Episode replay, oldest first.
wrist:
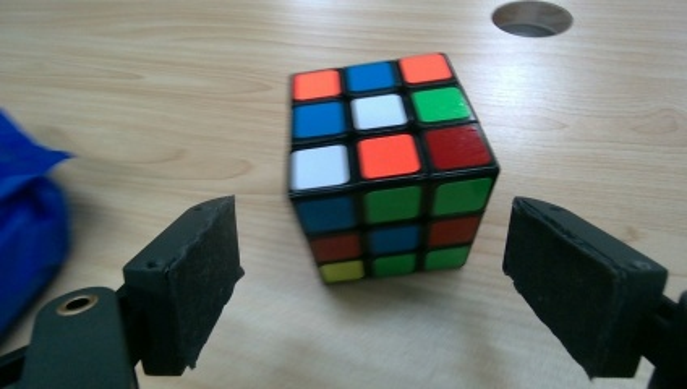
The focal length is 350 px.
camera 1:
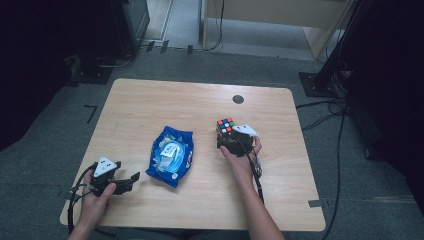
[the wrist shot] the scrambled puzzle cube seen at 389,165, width 0.053 m
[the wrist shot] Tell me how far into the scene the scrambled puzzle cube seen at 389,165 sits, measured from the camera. 0.093 m
